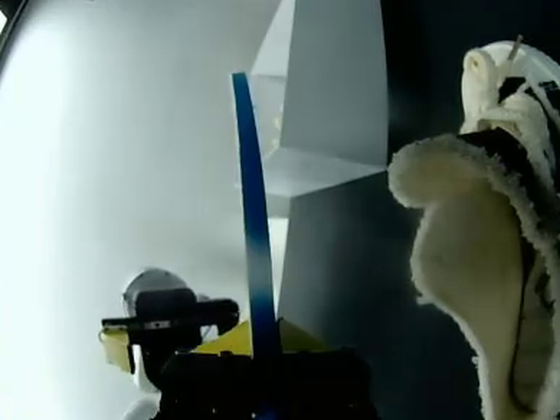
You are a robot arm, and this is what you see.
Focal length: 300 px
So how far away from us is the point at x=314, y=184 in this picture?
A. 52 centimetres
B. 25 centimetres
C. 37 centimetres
A. 52 centimetres
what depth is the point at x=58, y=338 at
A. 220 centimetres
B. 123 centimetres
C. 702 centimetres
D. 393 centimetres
B. 123 centimetres
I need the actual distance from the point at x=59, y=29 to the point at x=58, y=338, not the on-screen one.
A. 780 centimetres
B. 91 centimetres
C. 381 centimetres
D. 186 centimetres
D. 186 centimetres
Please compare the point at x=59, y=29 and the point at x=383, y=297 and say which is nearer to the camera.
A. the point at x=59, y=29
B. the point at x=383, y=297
B. the point at x=383, y=297
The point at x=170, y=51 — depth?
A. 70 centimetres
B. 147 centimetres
B. 147 centimetres
